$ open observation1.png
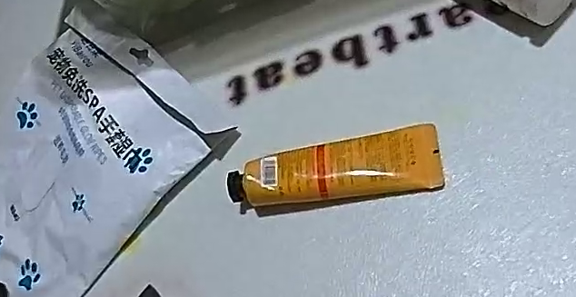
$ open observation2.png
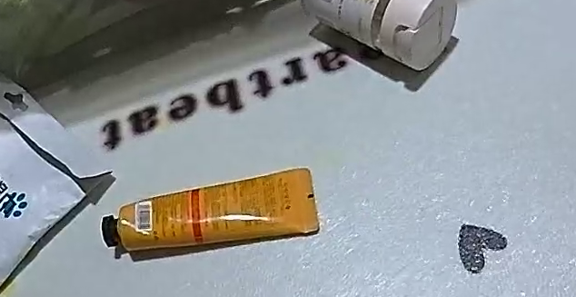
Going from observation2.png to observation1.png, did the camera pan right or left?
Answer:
left
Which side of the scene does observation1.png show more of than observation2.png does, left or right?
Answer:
left
